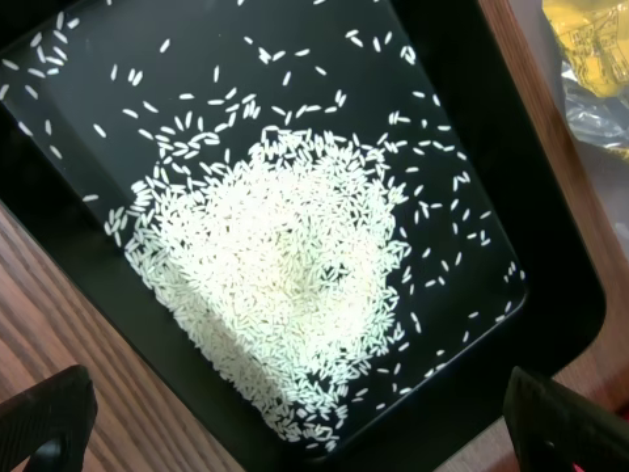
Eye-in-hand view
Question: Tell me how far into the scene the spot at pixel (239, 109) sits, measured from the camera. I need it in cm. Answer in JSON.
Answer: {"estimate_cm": 18.8}

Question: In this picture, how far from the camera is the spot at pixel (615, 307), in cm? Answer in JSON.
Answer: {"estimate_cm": 27.3}

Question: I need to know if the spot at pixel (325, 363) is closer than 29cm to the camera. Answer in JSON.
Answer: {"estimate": true}

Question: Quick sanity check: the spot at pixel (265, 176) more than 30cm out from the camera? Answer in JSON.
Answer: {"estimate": false}

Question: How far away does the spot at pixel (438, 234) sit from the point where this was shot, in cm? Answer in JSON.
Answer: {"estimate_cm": 22.6}

